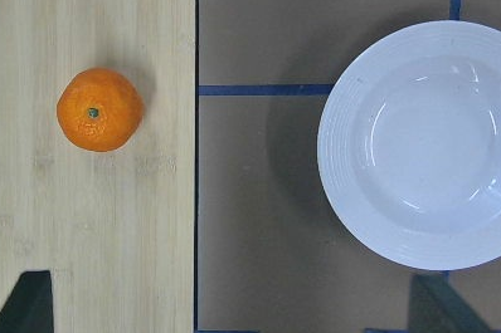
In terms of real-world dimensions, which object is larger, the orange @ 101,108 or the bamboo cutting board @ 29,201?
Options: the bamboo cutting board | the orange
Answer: the bamboo cutting board
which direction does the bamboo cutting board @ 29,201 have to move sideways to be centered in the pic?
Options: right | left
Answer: right
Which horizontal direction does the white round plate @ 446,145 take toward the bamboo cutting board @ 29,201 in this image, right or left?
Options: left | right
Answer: left
